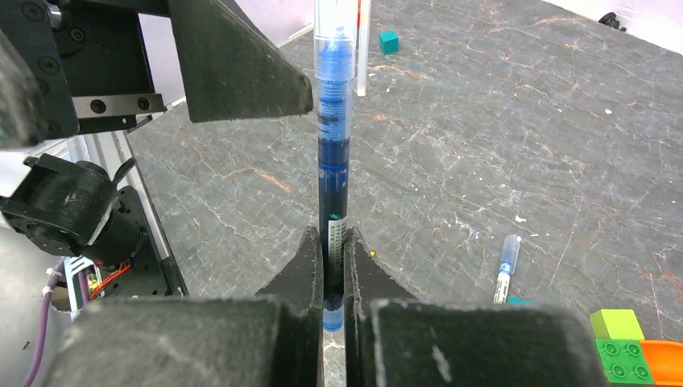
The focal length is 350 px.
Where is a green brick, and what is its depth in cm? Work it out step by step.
Location: (615, 324)
Endpoints: (616, 310), (616, 339)
Span in pixels = 339 - 310 = 29 px
True span: about 2.4 cm
Depth = focal length * true span / span in pixels = 350 * 2.4 / 29 = 29.0 cm
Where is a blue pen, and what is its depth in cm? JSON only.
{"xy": [513, 241], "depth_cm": 35.9}
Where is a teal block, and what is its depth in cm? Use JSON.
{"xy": [387, 36], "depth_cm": 55.8}
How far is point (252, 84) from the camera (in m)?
0.143
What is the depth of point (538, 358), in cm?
3.1
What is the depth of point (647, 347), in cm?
27.6
